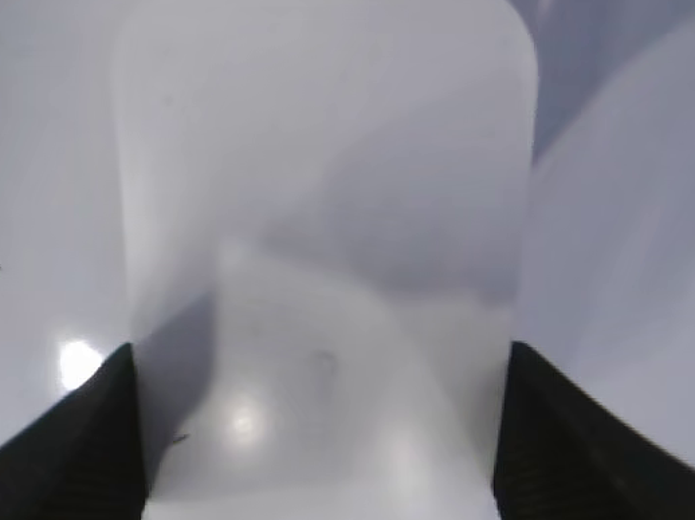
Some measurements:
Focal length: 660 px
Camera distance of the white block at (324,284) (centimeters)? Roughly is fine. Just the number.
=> 10
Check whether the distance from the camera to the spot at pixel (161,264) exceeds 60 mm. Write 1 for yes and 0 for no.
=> 1
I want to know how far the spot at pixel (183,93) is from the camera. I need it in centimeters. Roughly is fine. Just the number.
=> 9
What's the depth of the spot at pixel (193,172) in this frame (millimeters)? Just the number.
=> 93
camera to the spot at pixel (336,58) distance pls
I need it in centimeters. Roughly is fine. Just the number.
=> 9
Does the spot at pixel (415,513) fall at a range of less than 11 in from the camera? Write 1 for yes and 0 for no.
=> 1
